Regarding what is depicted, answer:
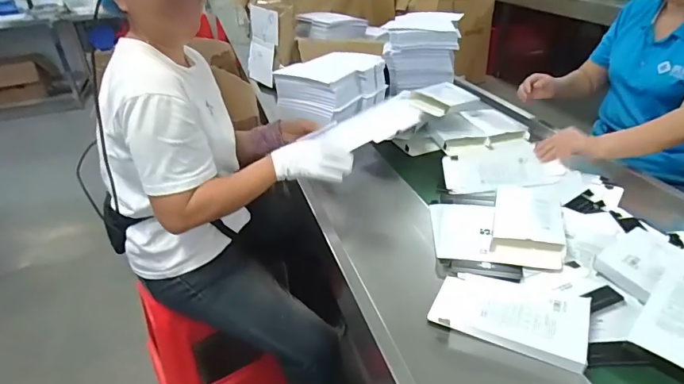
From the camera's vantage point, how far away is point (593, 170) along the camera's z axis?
3.559ft

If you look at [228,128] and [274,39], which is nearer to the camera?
[228,128]

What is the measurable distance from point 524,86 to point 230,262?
91.6 cm

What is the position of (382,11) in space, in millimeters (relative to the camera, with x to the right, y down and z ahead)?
(196, -885, 2184)

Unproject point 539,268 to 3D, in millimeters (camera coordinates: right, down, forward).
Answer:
(334, 130, 756)

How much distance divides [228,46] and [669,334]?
1.876 meters

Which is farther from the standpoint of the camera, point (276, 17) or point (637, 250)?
point (276, 17)

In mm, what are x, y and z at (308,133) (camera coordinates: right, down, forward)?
(-83, -144, 1097)

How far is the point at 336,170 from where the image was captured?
0.904 m

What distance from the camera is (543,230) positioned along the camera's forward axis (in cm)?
79.6

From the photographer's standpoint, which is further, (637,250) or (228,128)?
(228,128)

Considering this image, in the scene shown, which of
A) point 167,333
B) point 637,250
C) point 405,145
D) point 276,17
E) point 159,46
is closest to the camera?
point 637,250

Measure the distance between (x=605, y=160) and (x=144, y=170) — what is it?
1.034m

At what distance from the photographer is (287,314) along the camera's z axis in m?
0.937

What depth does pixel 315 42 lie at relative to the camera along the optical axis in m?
1.541

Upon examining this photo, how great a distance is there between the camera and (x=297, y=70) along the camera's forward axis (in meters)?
1.295

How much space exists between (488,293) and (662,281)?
24.9cm

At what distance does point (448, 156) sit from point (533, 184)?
20.8 centimetres

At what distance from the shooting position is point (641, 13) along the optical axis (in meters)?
1.211

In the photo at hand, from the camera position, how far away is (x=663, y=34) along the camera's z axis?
1139 millimetres

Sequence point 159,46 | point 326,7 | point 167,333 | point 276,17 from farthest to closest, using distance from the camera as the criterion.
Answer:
point 326,7
point 276,17
point 167,333
point 159,46

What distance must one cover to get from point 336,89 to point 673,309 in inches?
33.58

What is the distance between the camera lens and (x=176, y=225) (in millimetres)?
874
